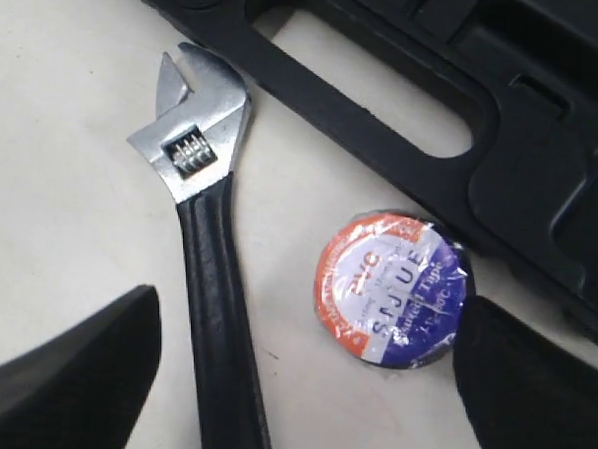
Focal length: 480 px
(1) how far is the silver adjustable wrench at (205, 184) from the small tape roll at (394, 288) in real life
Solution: Just about 3.1 inches.
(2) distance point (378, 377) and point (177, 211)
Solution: The distance is about 3.7 inches.
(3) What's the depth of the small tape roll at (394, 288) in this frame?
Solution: It's roughly 6.5 inches from the lens.
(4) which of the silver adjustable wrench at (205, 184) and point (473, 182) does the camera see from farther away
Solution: The silver adjustable wrench at (205, 184) is further away.
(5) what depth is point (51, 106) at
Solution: I'd say 8.0 inches.
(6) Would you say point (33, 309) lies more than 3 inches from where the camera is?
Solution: yes
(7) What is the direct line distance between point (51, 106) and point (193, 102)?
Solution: approx 2.6 inches
